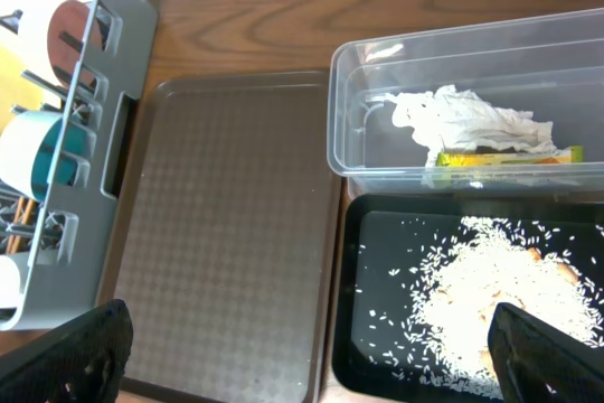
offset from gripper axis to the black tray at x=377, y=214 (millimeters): right: 77 / down: 107
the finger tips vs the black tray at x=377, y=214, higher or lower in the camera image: lower
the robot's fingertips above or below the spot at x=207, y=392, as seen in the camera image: above
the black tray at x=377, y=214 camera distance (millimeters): 396
